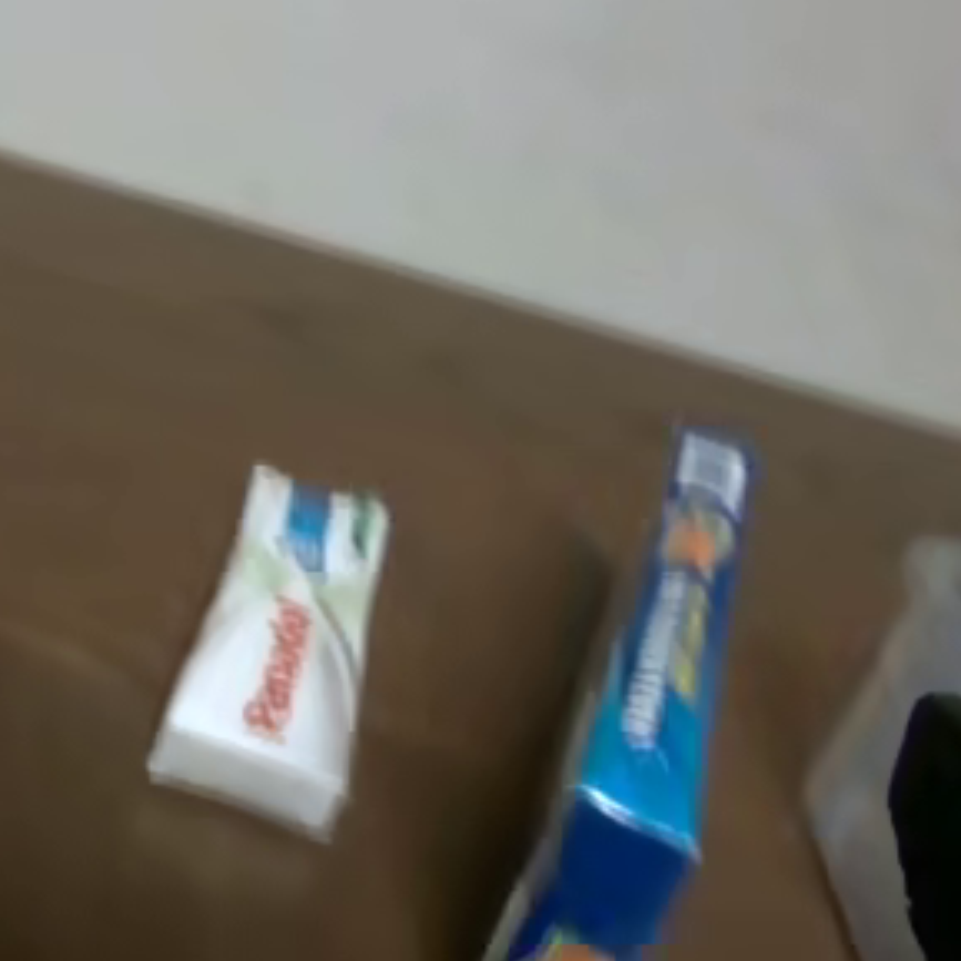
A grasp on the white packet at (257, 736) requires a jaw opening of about 0.047 m.
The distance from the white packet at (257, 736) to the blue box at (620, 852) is 0.110 m.
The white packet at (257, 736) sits 0.282 m from the camera.
